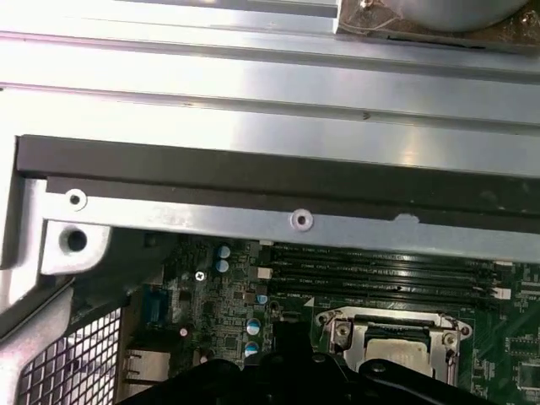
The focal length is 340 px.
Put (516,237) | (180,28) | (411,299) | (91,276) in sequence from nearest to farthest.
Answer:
(516,237) < (91,276) < (411,299) < (180,28)

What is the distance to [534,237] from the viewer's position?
73 mm

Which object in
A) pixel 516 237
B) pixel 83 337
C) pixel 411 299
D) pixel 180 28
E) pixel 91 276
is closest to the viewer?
pixel 516 237

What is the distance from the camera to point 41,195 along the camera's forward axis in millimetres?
74

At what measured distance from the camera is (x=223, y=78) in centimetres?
25.0

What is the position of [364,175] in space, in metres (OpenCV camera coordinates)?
(0.021, -0.007, 0.072)

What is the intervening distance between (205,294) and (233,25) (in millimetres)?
199

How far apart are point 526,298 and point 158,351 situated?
9.32 inches

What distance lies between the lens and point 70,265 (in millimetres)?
74

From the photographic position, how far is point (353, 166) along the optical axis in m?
0.072

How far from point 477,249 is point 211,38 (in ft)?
0.793

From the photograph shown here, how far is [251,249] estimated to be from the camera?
0.219 metres

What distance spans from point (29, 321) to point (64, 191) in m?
0.040

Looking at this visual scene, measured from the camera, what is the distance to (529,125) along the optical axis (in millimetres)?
253

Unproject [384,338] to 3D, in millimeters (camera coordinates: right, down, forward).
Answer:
(74, 84, 211)

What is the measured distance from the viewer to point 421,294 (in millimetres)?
217

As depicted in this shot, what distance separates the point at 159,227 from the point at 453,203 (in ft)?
0.210

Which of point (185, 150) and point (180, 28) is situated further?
point (180, 28)

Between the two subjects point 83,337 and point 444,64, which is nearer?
point 83,337

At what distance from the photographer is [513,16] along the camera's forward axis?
24.5 centimetres

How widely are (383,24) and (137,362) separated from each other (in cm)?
27.9

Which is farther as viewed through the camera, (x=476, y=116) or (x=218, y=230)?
(x=476, y=116)

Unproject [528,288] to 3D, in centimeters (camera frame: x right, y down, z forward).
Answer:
(17.3, 5.4, 21.9)
